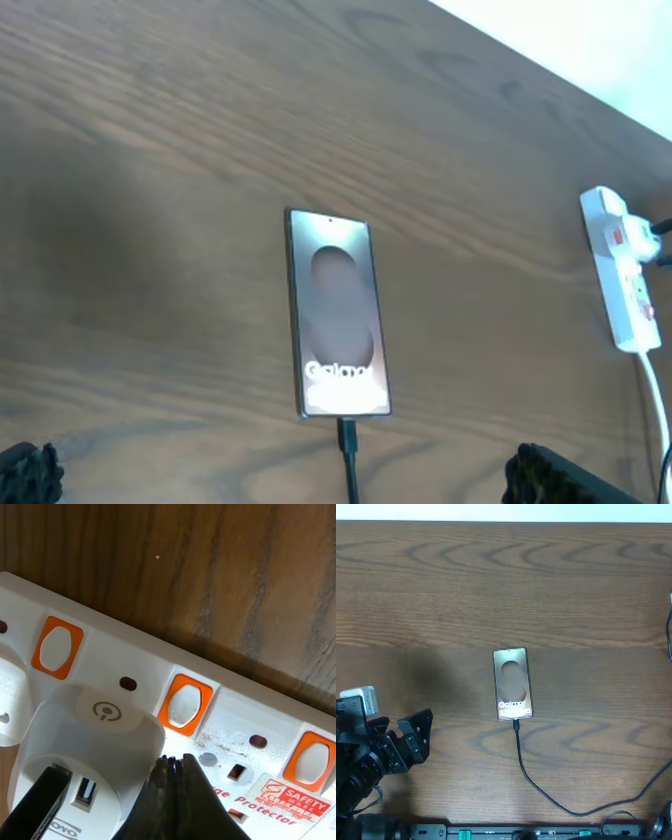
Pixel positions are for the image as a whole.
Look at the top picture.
What lateral offset separates the phone at (338, 313) from the gripper's fingertips? Answer in a sentence.
Answer: The arm's lateral step to align the jaws with the phone at (338, 313) is 42 millimeters to the right.
